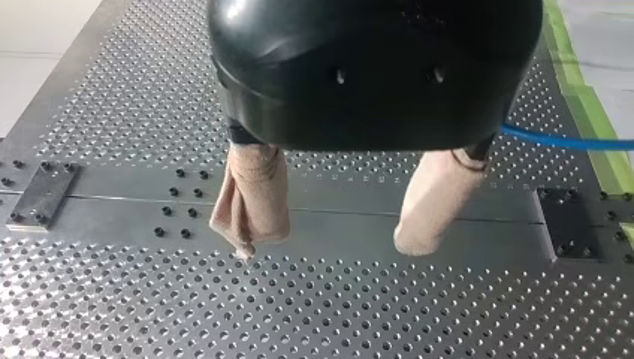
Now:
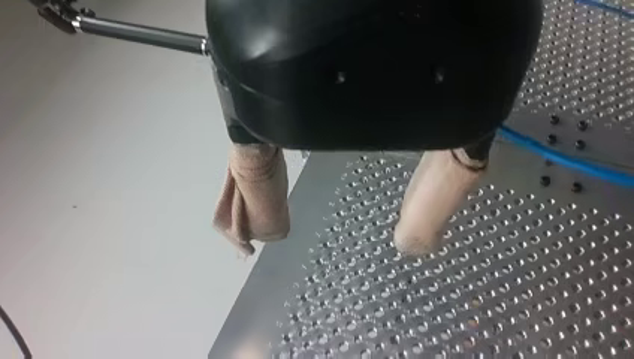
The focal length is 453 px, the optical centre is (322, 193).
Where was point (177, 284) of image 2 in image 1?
out of view
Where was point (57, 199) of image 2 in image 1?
out of view
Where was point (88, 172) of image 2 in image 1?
out of view
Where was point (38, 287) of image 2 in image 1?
out of view
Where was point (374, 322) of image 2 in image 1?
out of view
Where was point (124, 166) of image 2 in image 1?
out of view
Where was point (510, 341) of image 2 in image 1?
out of view
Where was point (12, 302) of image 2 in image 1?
out of view
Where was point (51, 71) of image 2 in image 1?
out of view
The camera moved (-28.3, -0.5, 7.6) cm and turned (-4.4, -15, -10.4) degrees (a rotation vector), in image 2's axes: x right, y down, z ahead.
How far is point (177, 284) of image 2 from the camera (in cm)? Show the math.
In image 1: out of view, so can't triangulate
Depth by eye ≈ 121.8 cm
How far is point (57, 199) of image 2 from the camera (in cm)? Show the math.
In image 1: out of view, so can't triangulate
Depth by eye ≈ 142.3 cm
